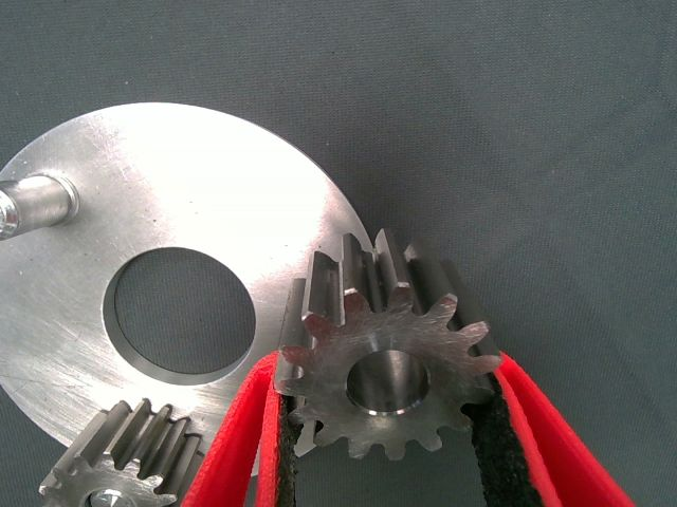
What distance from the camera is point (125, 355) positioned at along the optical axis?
0.456ft

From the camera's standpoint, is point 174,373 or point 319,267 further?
point 174,373

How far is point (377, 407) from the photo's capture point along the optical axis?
7.9 centimetres

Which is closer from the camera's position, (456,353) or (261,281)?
(456,353)

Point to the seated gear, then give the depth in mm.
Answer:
(122, 466), 121 mm

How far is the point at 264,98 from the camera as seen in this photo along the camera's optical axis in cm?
12.2

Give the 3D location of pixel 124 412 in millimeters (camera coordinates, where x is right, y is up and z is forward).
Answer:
(-75, -52, 140)

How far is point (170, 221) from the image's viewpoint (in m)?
0.124

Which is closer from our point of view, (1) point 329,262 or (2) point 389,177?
(1) point 329,262

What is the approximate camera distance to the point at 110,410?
140 mm

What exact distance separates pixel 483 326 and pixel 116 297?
0.122 meters

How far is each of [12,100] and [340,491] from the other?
0.585 feet

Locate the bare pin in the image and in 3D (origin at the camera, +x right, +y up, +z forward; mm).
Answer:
(37, 201), at (-81, 16, 107)

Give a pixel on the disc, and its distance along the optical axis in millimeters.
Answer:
[159, 190], 121 millimeters

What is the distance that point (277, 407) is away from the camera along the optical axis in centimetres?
7.2

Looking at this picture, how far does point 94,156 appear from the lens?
0.386 ft

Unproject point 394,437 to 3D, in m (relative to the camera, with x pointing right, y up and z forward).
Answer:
(0.010, -0.035, 0.081)

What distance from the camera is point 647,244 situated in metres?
0.141

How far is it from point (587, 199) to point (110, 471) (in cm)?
17.3
